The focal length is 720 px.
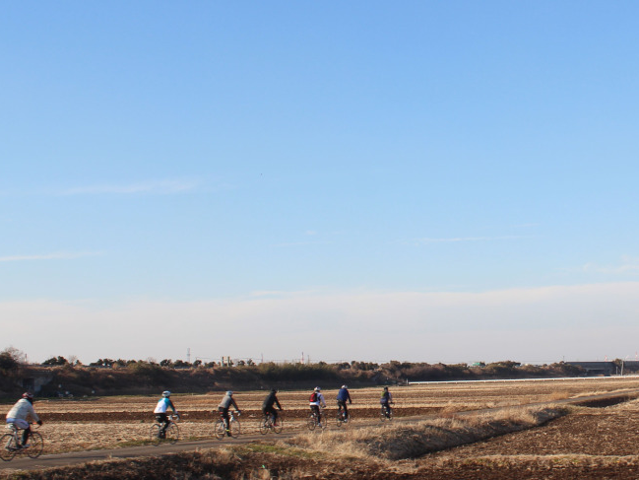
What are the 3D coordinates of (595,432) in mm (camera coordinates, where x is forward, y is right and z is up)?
(32934, 12716, -8862)

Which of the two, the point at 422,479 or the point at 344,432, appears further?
the point at 344,432

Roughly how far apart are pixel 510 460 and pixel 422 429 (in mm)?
7242

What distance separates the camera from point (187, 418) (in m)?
45.9

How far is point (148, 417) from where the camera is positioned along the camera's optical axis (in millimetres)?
49745

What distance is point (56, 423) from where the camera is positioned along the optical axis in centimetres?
4512

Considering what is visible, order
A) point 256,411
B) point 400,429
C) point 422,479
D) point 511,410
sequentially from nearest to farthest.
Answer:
point 422,479, point 400,429, point 511,410, point 256,411

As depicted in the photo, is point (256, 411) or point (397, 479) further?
point (256, 411)

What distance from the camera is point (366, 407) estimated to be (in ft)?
188

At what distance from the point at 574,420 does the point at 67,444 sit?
89.7ft

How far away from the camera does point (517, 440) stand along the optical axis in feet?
103

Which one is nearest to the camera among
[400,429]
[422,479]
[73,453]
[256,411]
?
[422,479]

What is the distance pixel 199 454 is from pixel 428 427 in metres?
12.4

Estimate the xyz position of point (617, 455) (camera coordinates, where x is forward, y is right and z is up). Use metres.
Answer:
(23.91, 9.99, -7.23)

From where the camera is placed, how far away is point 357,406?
59.7 metres

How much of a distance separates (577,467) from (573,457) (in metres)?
1.66

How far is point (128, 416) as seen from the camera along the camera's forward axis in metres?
51.6

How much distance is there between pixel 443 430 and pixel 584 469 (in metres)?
10.7

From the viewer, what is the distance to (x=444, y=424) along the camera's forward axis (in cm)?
3283

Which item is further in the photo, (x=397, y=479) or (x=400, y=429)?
(x=400, y=429)

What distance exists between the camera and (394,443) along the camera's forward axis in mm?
27524

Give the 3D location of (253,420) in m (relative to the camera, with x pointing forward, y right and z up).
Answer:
(43.03, -3.96, -10.83)

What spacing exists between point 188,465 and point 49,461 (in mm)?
4272
